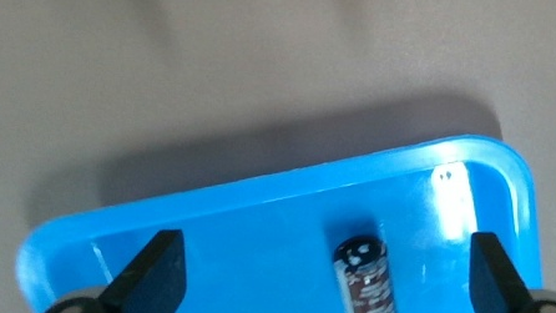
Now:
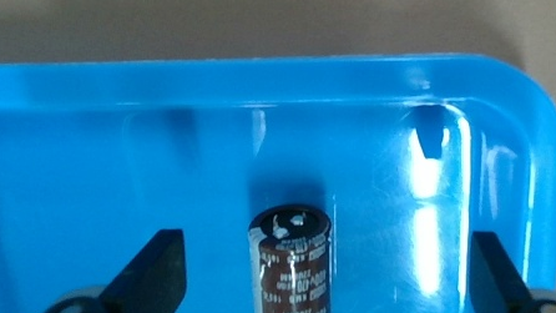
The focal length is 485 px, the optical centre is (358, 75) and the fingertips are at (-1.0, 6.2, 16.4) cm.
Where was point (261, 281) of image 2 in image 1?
[349, 294]
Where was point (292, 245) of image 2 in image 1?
[366, 269]
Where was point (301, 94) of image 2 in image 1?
[355, 179]
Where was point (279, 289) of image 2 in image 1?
[362, 297]
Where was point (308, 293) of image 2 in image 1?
[380, 296]
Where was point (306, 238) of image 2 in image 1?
[373, 262]
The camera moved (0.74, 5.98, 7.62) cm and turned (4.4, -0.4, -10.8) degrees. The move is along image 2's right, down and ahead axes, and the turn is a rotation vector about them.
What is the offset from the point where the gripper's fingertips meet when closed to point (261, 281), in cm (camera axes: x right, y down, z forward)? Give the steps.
In image 1: (349, 294)
Lens distortion: small
Corrected for the turn = (349, 294) rotated by (-4.4, 0.4, 10.8) degrees = (306, 335)
Disparity in y = 335 - 281 = 54 px
Pixels from centre = 335 - 75 = 260 px
Depth = (focal length * move down - pixels from centre * move ahead) / disparity = (485 * 5.98 - 260 * 7.62) / 54 = (2900.3 - 1981.2) / 54 = 919.1 / 54 = 17.0 cm
Right of the camera = (x - centre x) * depth / focal length = (261 - 358) * 17.0 / 485 = -3.4 cm
Down from the camera = (y - centre y) * depth / focal length = (281 - 75) * 17.0 / 485 = 7.2 cm
Offset = (right, down, depth) - fingertips = (-3.4, 7.2, 17.0) - (-1.0, 6.2, 16.4) = (-2.4, 1.0, 0.6) cm
Is that point where the fingertips would close? maybe
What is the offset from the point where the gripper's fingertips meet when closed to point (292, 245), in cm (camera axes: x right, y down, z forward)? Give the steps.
In image 1: (366, 269)
Lens distortion: small
Corrected for the turn = (366, 269) rotated by (-4.4, 0.4, 10.8) degrees = (328, 312)
Disparity in y = 312 - 245 = 67 px
Pixels from centre = 312 - 75 = 237 px
Depth = (focal length * move down - pixels from centre * move ahead) / disparity = (485 * 5.98 - 237 * 7.62) / 67 = (2900.3 - 1805.94) / 67 = 1094.36 / 67 = 16.3 cm
Right of the camera = (x - centre x) * depth / focal length = (292 - 358) * 16.3 / 485 = -2.2 cm
Down from the camera = (y - centre y) * depth / focal length = (245 - 75) * 16.3 / 485 = 5.7 cm
Offset = (right, down, depth) - fingertips = (-2.2, 5.7, 16.3) - (-1.0, 6.2, 16.4) = (-1.2, -0.5, -0.1) cm
Is that point where the fingertips would close? yes
